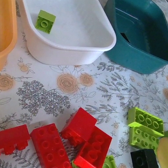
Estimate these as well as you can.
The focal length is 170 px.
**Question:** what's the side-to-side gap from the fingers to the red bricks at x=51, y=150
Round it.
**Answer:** left: 2cm

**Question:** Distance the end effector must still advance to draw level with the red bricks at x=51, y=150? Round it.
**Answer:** 9cm

